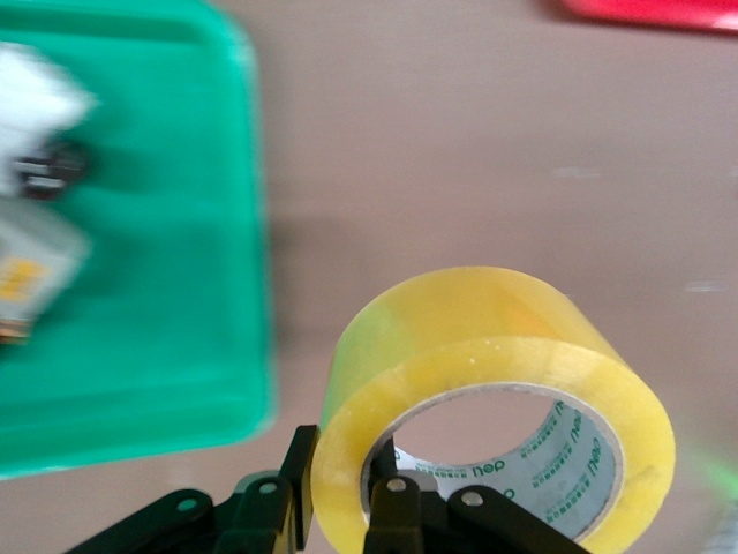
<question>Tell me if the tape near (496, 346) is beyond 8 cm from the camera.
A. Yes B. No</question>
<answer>A. Yes</answer>
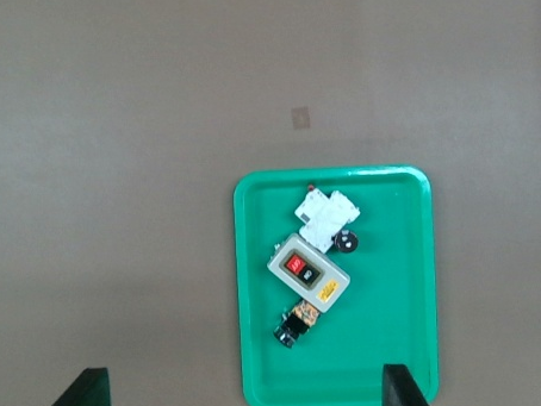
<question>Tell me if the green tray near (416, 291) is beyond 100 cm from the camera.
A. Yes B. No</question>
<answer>B. No</answer>
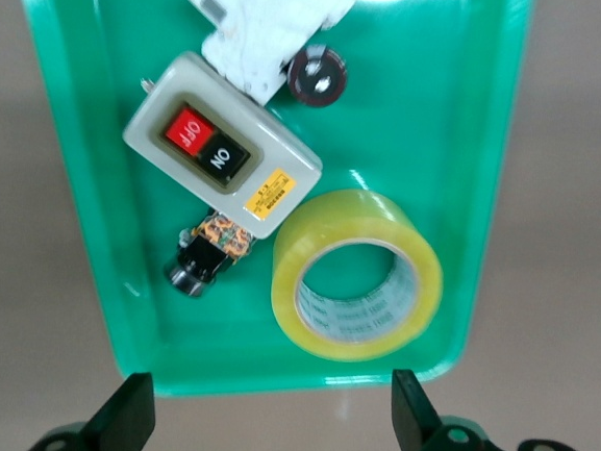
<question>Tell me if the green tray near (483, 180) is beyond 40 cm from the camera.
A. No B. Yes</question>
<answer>A. No</answer>
